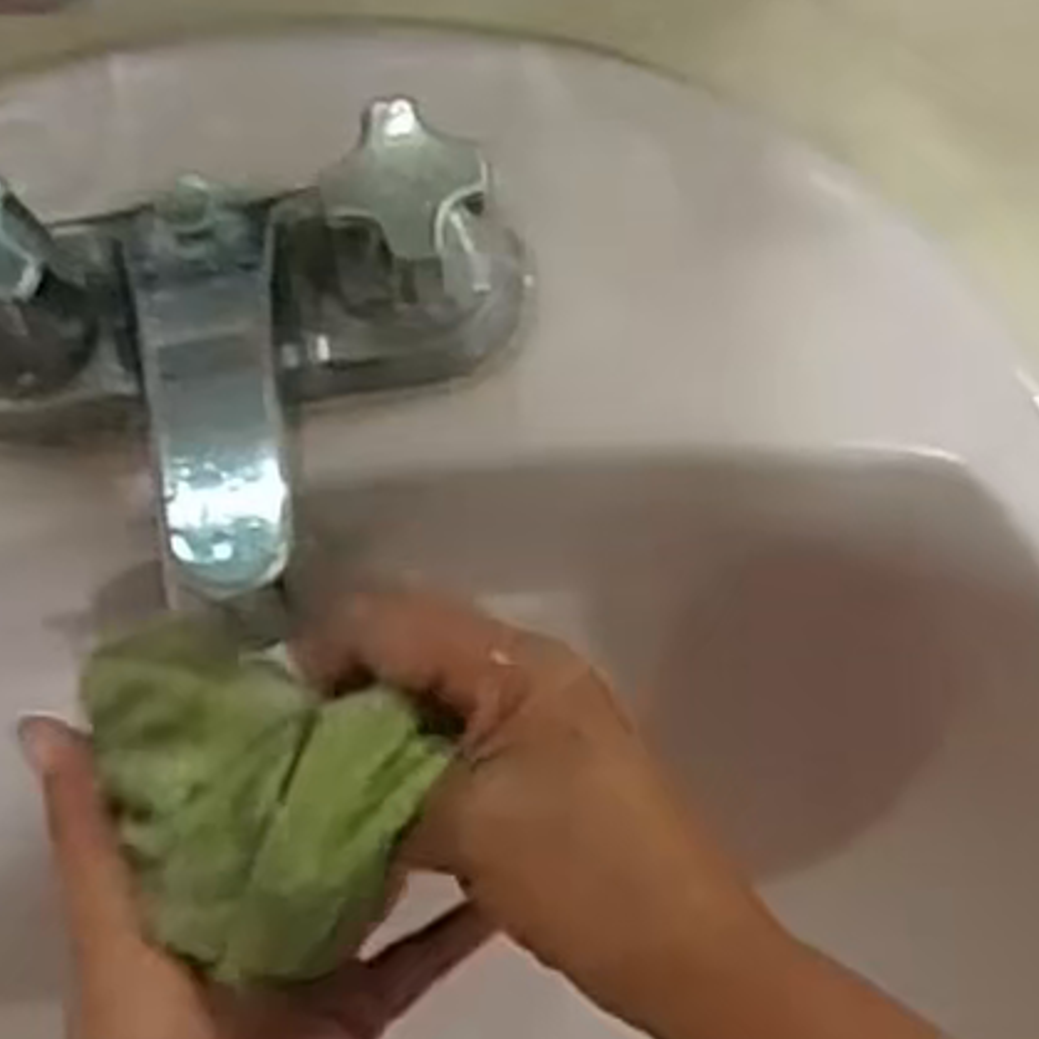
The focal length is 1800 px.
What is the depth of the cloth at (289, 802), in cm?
42.6
